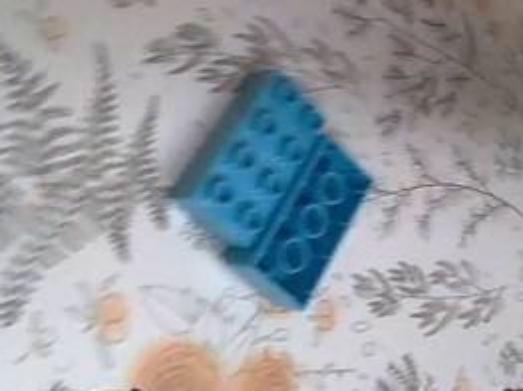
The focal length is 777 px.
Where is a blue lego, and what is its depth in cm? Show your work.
Pixel: (273, 187)
Opposite edges: (204, 229), (300, 92)
Apparent span = √((300 - 204)² + (229 - 92)²) = 167 px
Actual span ≈ 6.4 cm
Depth = focal length × actual span / apparent span = 777 × 6.4 / 167 = 29.8 cm
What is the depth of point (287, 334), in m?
0.319
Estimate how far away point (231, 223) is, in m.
0.282
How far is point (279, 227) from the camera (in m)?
0.300
